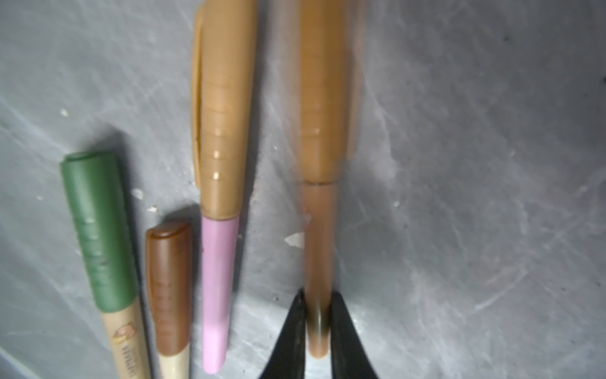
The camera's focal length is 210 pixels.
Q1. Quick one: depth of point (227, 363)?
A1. around 0.108 m

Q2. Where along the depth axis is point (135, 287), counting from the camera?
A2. around 0.084 m

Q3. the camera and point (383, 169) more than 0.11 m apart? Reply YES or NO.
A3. NO

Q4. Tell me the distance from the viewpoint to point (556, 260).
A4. around 0.089 m

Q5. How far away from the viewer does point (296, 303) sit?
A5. around 0.083 m

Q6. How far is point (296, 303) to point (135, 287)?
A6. around 0.064 m

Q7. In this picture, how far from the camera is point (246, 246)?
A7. around 0.085 m

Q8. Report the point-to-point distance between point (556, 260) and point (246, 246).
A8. around 0.129 m

